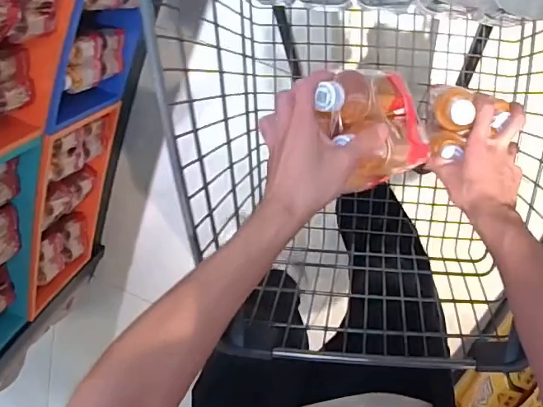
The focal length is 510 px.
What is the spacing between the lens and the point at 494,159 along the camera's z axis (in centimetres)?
52.5

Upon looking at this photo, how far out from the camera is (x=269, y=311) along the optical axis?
97.6 centimetres

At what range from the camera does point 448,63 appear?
1231mm

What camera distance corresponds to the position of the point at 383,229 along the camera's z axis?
119.4 centimetres

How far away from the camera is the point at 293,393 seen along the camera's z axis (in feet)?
1.830

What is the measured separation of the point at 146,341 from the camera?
355 millimetres

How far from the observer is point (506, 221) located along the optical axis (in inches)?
18.60

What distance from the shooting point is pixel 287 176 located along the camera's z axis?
1.448 feet
